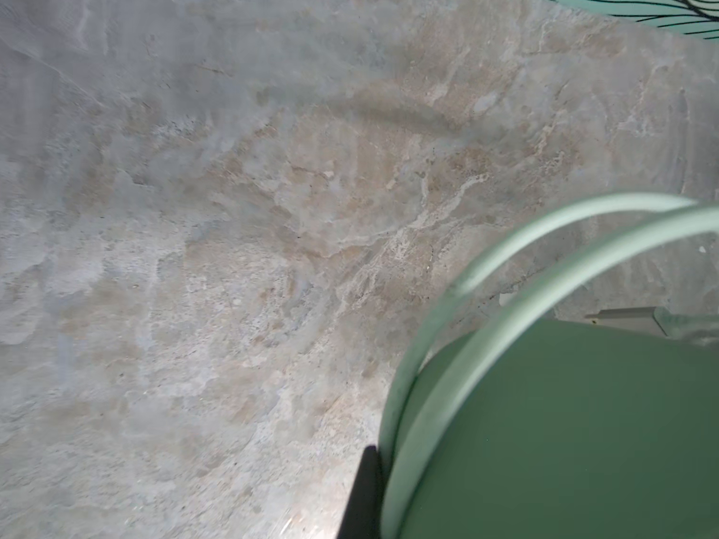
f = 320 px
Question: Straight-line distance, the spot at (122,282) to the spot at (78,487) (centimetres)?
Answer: Straight line: 12.9 cm.

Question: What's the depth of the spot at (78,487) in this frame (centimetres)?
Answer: The depth is 22.3 cm.

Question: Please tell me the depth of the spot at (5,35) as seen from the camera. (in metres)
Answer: That's 0.262 m.

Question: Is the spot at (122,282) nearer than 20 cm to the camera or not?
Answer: Nope.

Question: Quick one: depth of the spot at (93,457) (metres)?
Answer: 0.227 m from the camera.

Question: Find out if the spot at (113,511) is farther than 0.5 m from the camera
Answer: Nope.

